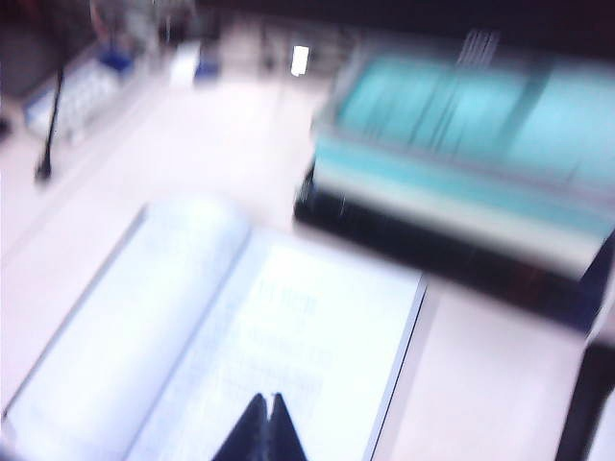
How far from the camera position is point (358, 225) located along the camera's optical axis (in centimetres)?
43.0

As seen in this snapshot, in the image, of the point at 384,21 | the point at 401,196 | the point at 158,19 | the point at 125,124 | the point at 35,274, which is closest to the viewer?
the point at 384,21

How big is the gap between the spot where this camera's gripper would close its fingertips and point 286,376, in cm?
30.0

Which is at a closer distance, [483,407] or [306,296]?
[483,407]

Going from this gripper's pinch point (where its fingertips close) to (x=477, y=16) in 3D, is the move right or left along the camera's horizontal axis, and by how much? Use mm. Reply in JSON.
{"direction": "right", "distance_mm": 125}

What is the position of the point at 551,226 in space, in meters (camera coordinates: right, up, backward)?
(0.186, 0.002, -0.342)

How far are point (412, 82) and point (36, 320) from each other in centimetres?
47.9

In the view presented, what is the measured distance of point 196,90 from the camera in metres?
0.664

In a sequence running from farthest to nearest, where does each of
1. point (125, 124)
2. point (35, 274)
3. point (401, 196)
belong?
point (125, 124) → point (35, 274) → point (401, 196)

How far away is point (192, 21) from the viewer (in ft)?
2.342

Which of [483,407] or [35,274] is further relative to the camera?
[35,274]

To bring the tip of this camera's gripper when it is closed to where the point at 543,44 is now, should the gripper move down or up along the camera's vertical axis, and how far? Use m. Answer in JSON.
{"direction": "up", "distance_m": 0.166}

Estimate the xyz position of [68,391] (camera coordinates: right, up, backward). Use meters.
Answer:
(-0.203, -0.135, -0.365)

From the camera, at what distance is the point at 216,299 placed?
0.433 m

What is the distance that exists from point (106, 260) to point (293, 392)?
0.934ft

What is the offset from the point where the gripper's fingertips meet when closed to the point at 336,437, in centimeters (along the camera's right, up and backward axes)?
(2.8, -12.8, -25.2)

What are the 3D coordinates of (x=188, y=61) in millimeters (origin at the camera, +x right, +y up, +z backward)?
(-195, 263, -691)

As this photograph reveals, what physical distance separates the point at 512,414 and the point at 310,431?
0.527ft

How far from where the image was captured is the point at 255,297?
42.9 centimetres

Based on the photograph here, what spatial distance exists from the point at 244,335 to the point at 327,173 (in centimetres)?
17.4

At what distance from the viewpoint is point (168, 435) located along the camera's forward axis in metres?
0.370

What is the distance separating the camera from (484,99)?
0.412 meters

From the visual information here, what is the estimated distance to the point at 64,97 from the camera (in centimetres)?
68.0

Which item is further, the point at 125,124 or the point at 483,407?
the point at 125,124

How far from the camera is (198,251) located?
0.423 m

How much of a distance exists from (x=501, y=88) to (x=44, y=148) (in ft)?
1.915

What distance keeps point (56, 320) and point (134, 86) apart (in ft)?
1.262
